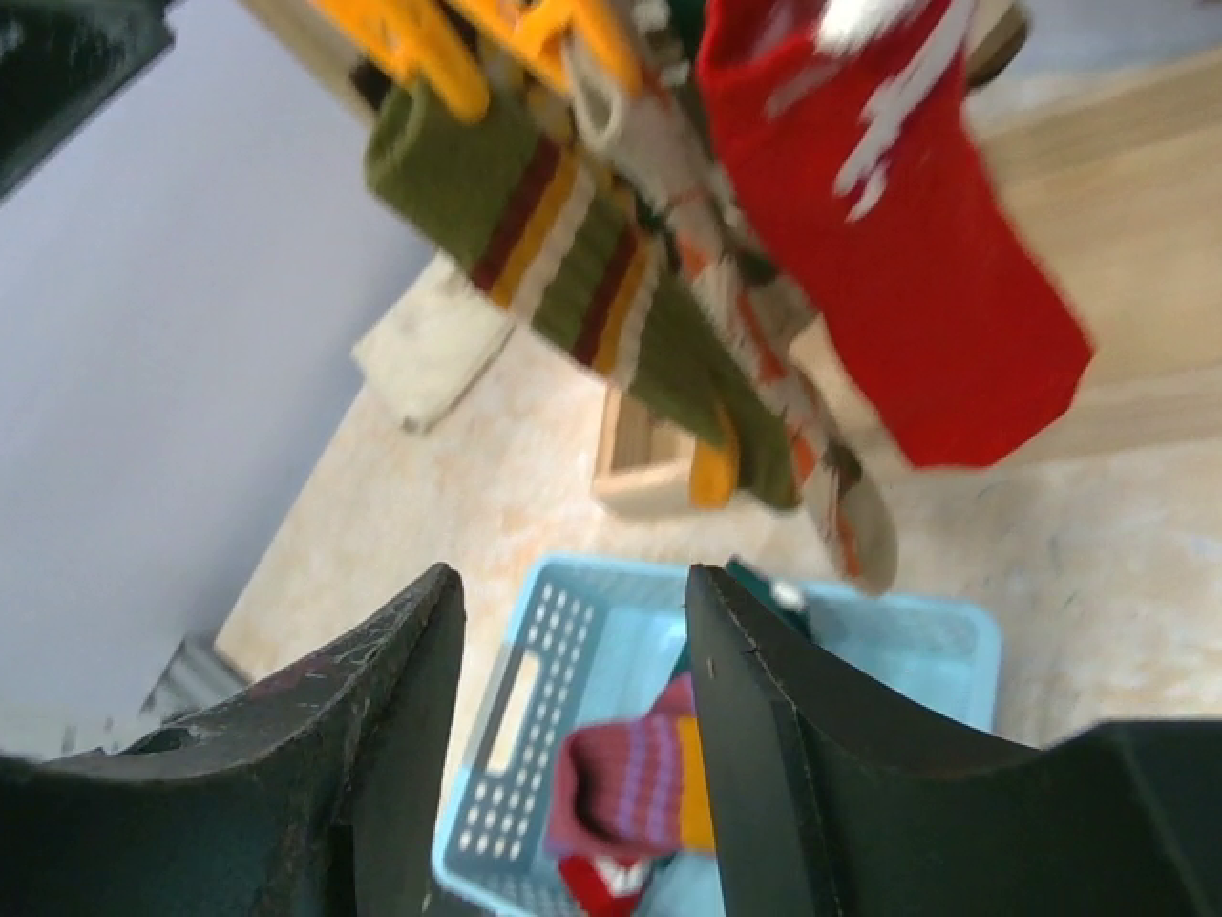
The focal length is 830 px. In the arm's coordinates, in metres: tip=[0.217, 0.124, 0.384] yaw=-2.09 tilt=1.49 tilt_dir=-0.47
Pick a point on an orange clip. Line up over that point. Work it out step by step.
Orange clip: pixel (524, 39)
Where the gripper would land: (981, 869)
Offset right in the image ≈ 0.011 m (measured parallel to the ground, though from here the point appears left of the landing spot)
Offset up in the image ≈ 0.109 m
Image right, in the arm's axes = (cos(yaw), sin(yaw)) = (cos(-2.09), sin(-2.09)) = (-0.496, -0.868)
Image up, in the arm's axes = (-sin(yaw), cos(yaw)) = (0.868, -0.496)
Move = offset right · image right + offset up · image up = 0.011 · (-0.496, -0.868) + 0.109 · (0.868, -0.496) = (0.089, -0.064) m
Goal = tip + move = (0.217, 0.124) + (0.089, -0.064) = (0.306, 0.060) m
Distance to move = √(0.089² + (-0.064)²) = 0.110 m
Lined up before moving (within 0.02 m)? 0.110 ≥ 0.02, so no
